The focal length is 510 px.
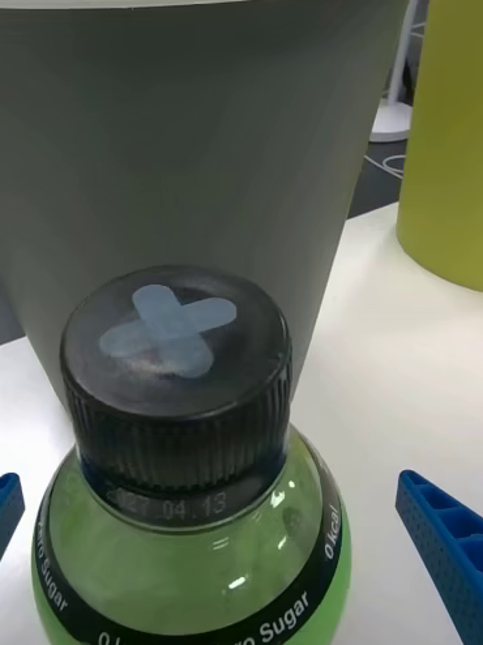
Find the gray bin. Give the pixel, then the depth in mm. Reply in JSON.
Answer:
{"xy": [165, 116], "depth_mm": 140}

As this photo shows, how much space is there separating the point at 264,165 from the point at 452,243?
11.07 inches

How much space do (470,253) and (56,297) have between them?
316 mm

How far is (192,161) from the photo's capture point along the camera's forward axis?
15.3 cm

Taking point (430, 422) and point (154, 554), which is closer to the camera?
point (154, 554)

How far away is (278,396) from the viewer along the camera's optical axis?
6.2cm

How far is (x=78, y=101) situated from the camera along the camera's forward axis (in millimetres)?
135

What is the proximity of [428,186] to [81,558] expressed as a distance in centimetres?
38.4

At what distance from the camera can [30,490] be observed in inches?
10.63

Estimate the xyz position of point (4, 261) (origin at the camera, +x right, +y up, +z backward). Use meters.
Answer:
(-0.095, 0.024, -0.201)

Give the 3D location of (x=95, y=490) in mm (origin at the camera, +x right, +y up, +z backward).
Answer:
(-20, -24, -70)

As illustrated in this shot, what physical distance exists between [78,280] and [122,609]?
0.133m

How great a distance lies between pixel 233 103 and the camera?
14.3cm

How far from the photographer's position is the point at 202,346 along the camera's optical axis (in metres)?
0.062

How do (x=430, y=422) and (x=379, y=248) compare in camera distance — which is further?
(x=379, y=248)

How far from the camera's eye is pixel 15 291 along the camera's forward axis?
0.708 feet

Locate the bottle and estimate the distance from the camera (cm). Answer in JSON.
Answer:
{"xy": [196, 549], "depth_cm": 7.4}

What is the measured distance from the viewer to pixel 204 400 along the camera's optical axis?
5.6cm

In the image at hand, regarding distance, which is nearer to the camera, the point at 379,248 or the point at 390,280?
the point at 390,280
